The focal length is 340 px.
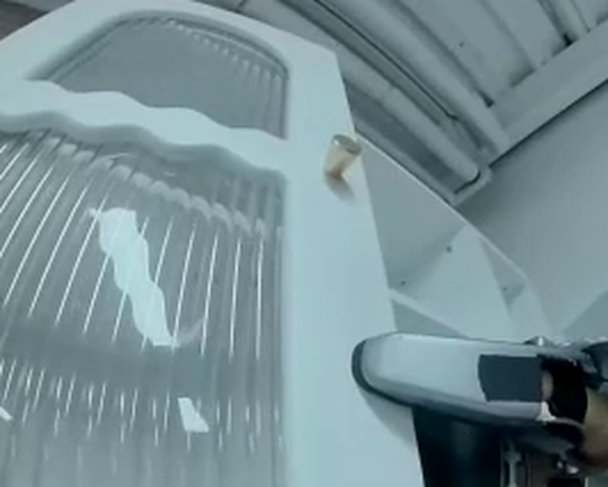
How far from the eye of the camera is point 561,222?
104.6cm

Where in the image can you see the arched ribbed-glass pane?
(44, 405)

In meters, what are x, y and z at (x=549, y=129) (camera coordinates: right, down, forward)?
(0.955, -0.530, 1.261)

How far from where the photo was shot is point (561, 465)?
113mm

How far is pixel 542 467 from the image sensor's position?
0.119 m

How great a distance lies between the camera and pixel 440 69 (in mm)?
995

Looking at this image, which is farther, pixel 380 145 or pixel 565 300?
pixel 380 145

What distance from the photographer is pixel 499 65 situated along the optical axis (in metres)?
1.318

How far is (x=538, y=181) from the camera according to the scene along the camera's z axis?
1200 millimetres

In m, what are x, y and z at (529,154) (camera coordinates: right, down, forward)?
(0.883, -0.416, 1.295)

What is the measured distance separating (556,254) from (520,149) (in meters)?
0.547

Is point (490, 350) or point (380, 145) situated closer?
point (490, 350)

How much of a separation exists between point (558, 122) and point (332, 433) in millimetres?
1610

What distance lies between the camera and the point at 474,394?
110mm

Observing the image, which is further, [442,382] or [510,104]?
[510,104]

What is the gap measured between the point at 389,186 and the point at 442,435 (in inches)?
19.24

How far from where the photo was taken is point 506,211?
126.8cm

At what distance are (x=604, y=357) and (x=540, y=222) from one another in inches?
48.42
